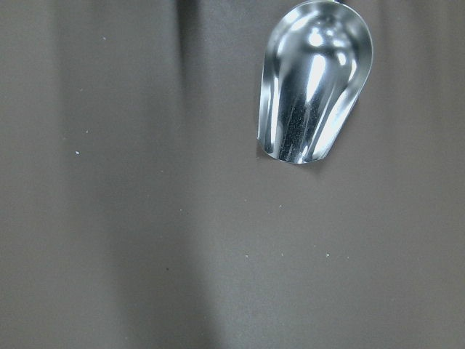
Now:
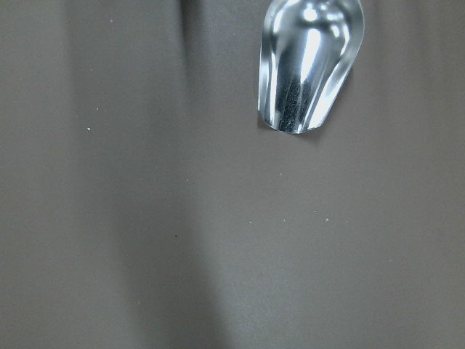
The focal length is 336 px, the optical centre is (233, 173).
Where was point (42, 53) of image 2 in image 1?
[29, 70]
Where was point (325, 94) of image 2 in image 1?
[330, 122]
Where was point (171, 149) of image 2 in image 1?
[165, 176]
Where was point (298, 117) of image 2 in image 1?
[300, 146]
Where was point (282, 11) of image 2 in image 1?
[286, 36]
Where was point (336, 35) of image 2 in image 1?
[342, 63]
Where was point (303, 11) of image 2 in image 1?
[308, 35]
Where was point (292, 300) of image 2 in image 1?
[289, 340]
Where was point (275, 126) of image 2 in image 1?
[275, 155]
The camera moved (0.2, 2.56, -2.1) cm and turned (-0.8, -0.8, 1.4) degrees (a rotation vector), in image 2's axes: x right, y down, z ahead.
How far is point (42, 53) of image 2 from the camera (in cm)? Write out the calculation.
Same point in image 1: (29, 70)
Lens distortion: small
Corrected for the turn = (29, 70) rotated by (0.8, 0.8, -1.4) degrees = (32, 71)
Disparity in y = 71 - 53 = 18 px
Pixels from centre = 71 - 173 = -102 px
Depth = (focal length × move down - pixels from centre × move ahead) / disparity = (336 × 2.56 - (-102) × (-2.1)) / 18 = (860.16 - 214.2) / 18 = 645.96 / 18 = 35.9 cm
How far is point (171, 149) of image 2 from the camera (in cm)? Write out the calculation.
Same point in image 1: (165, 176)
Lens distortion: small
Corrected for the turn = (165, 176) rotated by (0.8, 0.8, -1.4) degrees = (170, 173)
Disparity in y = 173 - 149 = 24 px
Pixels from centre = 173 - 173 = 0 px
Depth = (focal length × move down - pixels from centre × move ahead) / disparity = (336 × 2.56 - 0 × (-2.1)) / 24 = (860.16 - 0) / 24 = 860.16 / 24 = 35.8 cm
